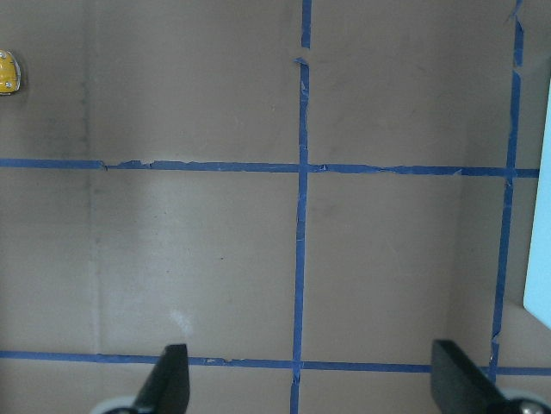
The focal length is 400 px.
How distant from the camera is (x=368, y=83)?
44.9 cm

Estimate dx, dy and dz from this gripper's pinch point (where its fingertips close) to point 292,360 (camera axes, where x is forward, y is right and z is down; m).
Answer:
(0.329, 0.004, 0.131)

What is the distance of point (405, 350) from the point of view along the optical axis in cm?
48.3

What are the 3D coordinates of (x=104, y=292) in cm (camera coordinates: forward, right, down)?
(48.7, -21.6, 10.8)

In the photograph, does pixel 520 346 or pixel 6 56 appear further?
pixel 520 346

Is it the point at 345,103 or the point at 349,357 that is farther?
the point at 349,357

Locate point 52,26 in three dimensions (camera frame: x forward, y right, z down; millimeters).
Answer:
(453, -262, -203)

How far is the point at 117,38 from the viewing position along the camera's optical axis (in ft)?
1.48

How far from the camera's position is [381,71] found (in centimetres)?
44.7

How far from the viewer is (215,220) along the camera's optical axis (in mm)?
472

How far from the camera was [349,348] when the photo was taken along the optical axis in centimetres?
48.5

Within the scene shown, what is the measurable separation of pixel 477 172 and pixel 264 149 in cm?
24.6

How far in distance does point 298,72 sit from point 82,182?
285 millimetres

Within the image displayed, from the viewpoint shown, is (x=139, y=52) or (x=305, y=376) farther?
(x=305, y=376)

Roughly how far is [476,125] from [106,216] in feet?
1.46

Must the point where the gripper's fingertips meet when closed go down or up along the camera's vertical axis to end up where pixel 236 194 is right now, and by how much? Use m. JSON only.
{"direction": "up", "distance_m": 0.071}

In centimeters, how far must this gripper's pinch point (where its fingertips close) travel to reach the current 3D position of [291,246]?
31.3

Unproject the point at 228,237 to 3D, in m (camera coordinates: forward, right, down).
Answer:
(0.474, -0.062, 0.040)

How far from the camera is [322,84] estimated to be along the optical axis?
45.1 cm

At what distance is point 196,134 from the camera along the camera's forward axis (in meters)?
0.46

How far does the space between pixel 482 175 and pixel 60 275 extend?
0.52 meters

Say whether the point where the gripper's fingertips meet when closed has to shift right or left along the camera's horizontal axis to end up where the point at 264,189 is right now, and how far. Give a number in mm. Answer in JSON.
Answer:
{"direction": "left", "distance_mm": 29}

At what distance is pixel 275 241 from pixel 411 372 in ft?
0.76

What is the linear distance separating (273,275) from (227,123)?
18.7 cm

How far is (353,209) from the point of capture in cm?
46.5
